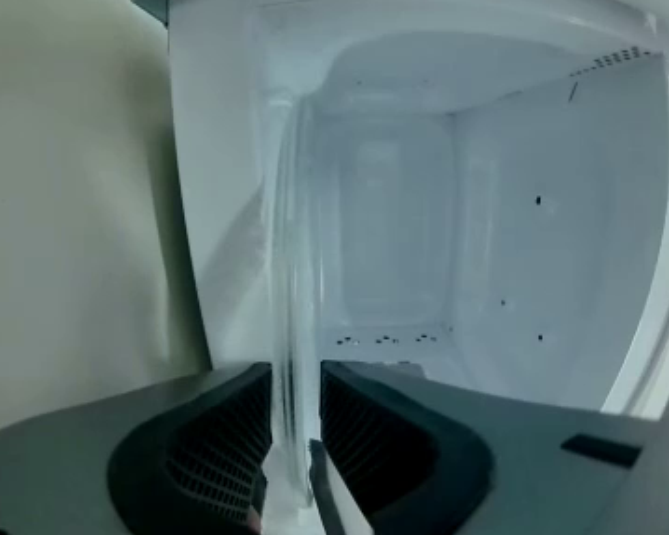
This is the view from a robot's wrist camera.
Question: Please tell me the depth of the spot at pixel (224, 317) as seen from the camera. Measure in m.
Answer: Approx. 0.102 m.

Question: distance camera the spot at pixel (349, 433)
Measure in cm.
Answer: Approx. 8.8 cm.

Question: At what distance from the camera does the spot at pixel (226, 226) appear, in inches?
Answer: Approx. 3.6 in.

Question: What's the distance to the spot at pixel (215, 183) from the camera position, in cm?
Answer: Approx. 8.7 cm.

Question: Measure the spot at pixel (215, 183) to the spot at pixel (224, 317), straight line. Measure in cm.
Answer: Approx. 5.0 cm.

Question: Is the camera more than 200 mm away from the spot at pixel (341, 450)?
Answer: No.

